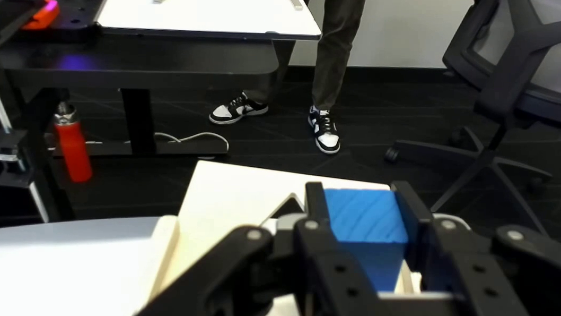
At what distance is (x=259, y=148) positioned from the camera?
1.626 meters

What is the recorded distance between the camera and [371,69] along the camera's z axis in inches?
85.08

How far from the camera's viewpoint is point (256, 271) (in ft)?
0.373

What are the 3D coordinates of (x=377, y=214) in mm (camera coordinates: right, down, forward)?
(37, 22, 149)

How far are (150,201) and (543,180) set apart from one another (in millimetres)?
1580

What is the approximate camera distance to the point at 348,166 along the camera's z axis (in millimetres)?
1615

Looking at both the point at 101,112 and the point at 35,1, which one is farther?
the point at 101,112

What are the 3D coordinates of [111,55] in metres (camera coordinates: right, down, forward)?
(-0.133, -0.080, 0.308)

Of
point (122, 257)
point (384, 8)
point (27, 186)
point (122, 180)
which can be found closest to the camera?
point (27, 186)

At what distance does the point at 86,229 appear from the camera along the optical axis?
0.355 meters

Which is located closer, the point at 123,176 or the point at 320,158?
the point at 123,176

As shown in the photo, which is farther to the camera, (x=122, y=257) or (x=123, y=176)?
(x=123, y=176)

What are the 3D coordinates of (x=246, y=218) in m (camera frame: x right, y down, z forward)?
(-0.019, 0.034, 0.217)

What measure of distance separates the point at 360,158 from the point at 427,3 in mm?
933

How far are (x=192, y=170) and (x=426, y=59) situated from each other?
1.502 m

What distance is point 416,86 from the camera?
222.0 cm

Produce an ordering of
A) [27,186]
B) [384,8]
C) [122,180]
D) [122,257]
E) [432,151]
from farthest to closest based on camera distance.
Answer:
[384,8] → [432,151] → [122,180] → [122,257] → [27,186]

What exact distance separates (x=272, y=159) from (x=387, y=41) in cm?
100.0

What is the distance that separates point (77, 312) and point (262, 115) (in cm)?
155.7

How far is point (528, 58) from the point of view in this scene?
40.61 inches

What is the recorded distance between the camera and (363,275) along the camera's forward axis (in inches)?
3.70

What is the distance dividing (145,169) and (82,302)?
1169mm

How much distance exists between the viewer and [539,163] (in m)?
1.813
